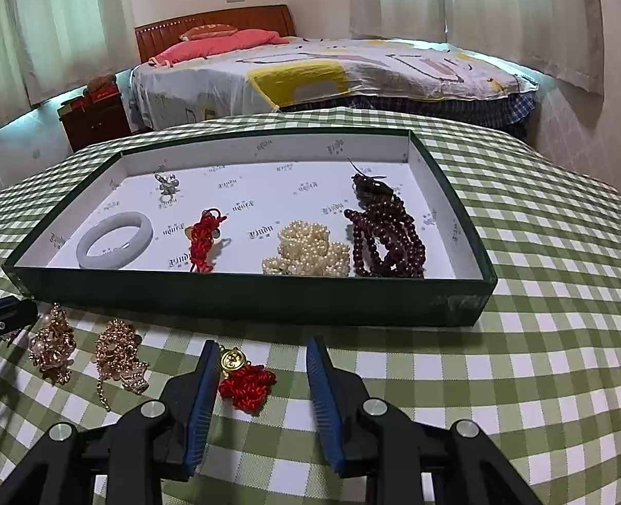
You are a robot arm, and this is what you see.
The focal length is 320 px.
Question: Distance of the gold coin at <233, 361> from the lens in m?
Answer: 0.138 meters

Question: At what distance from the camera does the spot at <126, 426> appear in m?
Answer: 0.059 meters

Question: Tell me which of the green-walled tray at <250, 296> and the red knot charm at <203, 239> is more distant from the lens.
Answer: The red knot charm

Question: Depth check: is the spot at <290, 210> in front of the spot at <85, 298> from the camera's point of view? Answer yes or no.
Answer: No

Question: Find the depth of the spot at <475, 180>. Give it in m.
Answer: 0.285 meters

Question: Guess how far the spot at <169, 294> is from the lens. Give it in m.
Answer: 0.151 meters

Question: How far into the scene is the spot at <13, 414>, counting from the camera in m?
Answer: 0.102 meters

